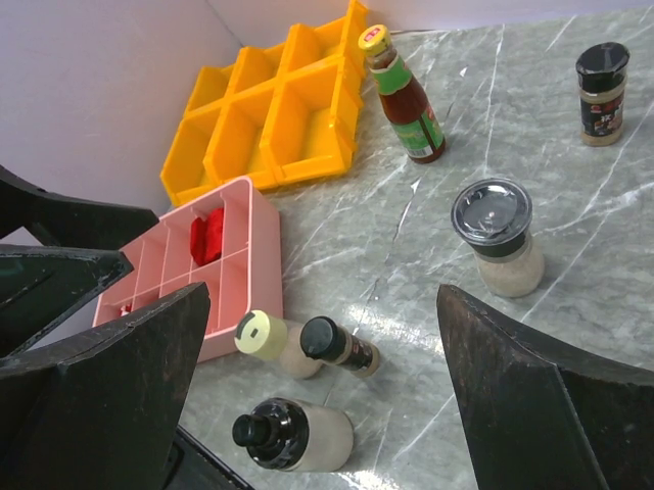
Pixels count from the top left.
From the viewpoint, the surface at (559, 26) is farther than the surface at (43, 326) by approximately 32.5 centimeters.
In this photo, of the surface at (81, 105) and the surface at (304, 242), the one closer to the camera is the surface at (304, 242).
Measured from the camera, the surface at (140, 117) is 77.7 centimeters away.
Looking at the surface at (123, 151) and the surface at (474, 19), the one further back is the surface at (123, 151).
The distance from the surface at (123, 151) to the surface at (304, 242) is 43.6 centimeters.
